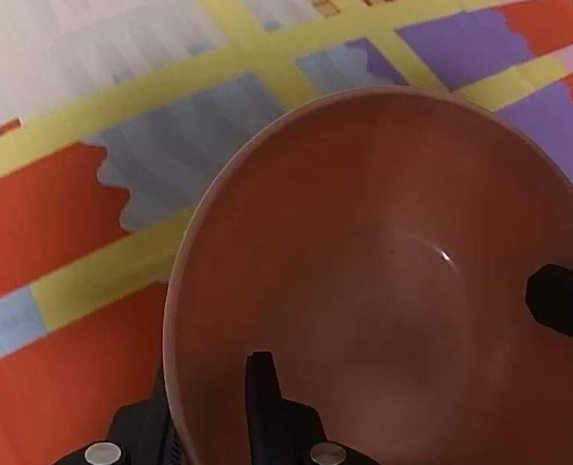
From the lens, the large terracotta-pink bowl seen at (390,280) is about 145 mm away.
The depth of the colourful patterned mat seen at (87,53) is 230 mm.
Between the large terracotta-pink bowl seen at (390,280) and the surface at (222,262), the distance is 60 mm.
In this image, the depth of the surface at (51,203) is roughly 193 mm.
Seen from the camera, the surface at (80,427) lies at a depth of 159 mm.
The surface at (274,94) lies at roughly 242 mm from the camera.
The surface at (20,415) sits 155 mm from the camera.
